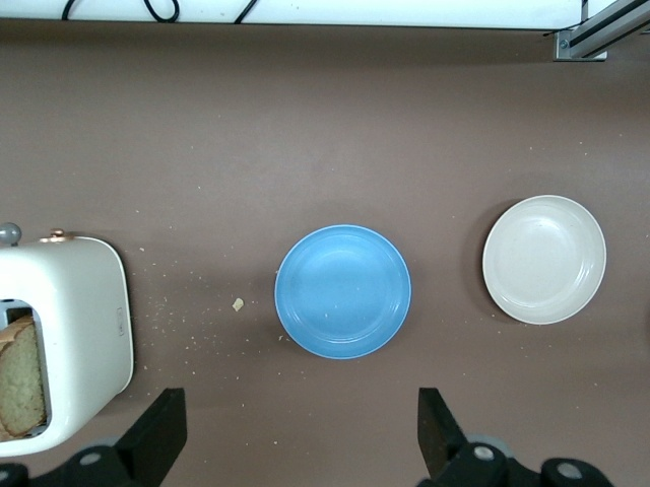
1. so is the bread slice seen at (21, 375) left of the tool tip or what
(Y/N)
Y
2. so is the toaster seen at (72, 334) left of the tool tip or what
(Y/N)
Y
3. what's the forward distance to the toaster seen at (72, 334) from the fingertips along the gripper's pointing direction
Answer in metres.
0.255
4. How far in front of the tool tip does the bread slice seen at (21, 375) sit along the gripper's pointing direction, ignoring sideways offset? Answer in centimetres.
21.7
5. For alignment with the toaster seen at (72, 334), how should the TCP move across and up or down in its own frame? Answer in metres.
left by 0.268, down by 0.054
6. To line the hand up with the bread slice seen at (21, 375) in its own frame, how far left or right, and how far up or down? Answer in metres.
left by 0.295, down by 0.084
